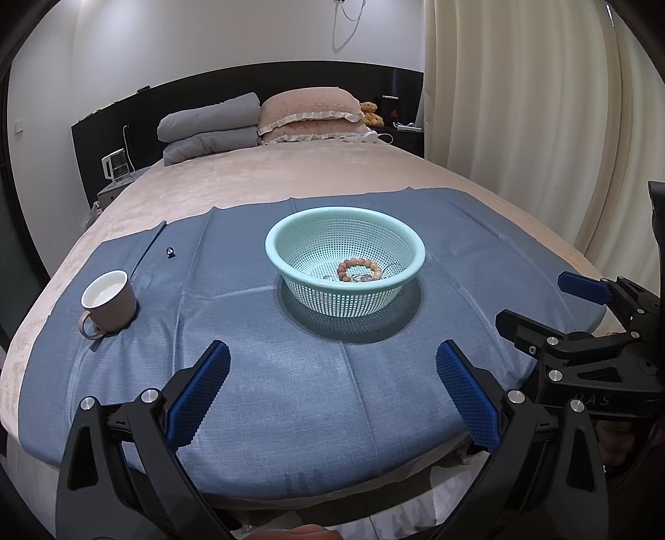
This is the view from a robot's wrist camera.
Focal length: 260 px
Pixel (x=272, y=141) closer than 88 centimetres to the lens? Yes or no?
no
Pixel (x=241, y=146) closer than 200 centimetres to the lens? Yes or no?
yes
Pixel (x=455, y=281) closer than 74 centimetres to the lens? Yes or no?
yes
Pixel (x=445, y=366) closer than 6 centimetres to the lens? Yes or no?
no
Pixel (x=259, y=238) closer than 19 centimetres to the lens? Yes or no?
no
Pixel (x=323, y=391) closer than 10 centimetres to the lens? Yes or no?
no
